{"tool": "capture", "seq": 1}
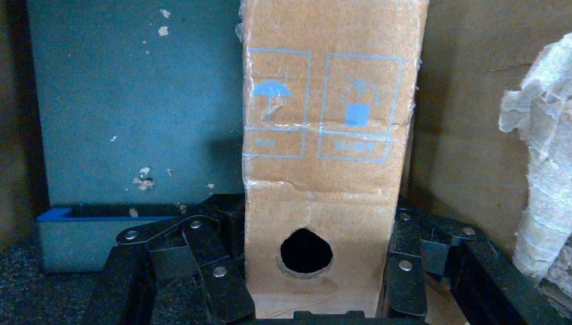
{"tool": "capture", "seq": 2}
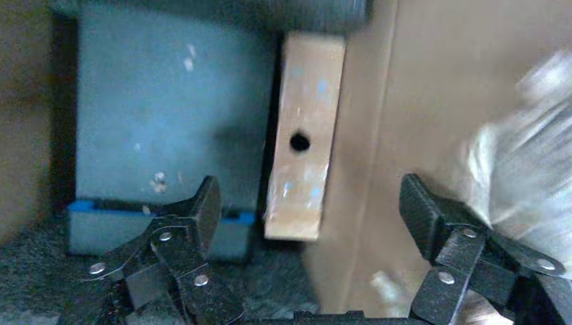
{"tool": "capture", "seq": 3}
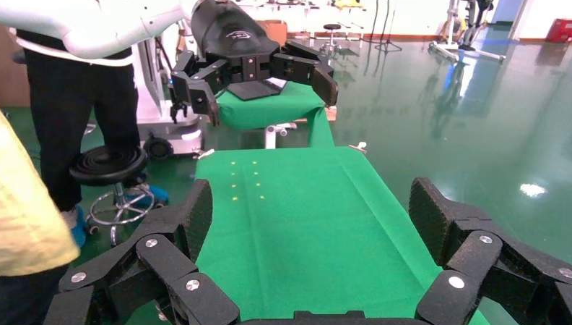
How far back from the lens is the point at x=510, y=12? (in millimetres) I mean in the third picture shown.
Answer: 4836 millimetres
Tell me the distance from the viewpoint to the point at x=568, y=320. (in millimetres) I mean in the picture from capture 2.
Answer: 73 millimetres
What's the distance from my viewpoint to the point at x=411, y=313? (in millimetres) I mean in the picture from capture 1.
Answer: 75 millimetres
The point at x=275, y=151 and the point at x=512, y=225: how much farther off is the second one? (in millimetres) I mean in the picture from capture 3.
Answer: 562 millimetres
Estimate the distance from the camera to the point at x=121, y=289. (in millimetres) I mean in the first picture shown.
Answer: 83 millimetres
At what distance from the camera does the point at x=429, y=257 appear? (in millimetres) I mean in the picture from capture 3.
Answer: 677 millimetres
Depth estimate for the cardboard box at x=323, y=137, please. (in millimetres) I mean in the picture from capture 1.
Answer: 97 millimetres
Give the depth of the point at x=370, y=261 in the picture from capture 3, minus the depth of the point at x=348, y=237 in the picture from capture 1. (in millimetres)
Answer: 567 millimetres
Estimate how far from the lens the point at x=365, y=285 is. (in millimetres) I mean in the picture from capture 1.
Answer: 111 millimetres
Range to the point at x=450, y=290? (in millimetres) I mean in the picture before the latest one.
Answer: 79 millimetres
